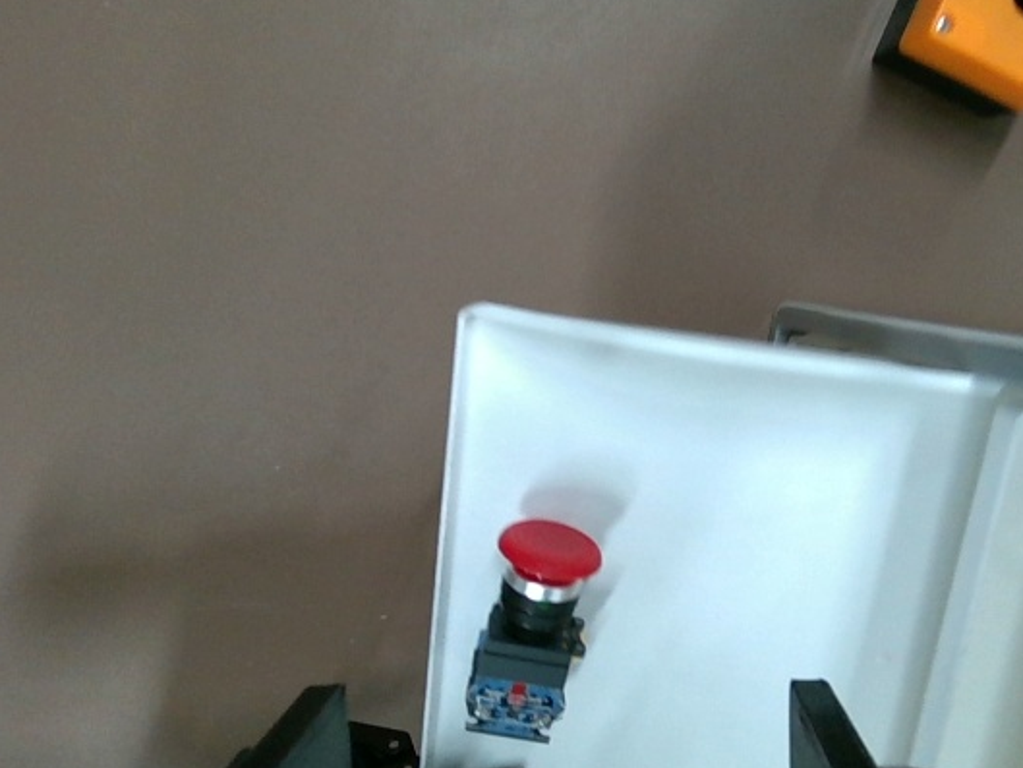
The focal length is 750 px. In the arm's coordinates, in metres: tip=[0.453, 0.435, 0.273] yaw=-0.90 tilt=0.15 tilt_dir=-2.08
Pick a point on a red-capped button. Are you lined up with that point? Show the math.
Red-capped button: pixel (550, 554)
Going straight down, the gripper lands at: (566, 502)
Gap right in the image ≈ -0.006 m
Gap up in the image ≈ -0.012 m
Image right, in the arm's axes = (cos(yaw), sin(yaw)) = (cos(-0.90), sin(-0.90)) = (0.622, -0.783)
Image up, in the arm's axes = (-sin(yaw), cos(yaw)) = (0.783, 0.622)
Move = gap right × image right + gap up × image up = -0.006 × (0.622, -0.783) + (-0.012) × (0.783, 0.622) = (-0.013, -0.003) m
Target = tip + move = (0.453, 0.435) + (-0.013, -0.003) = (0.440, 0.432) m
Distance to move = √((-0.013)² + (-0.003)²) = 0.013 m
Lined up (within 0.02 m)? 0.013 < 0.02, so yes
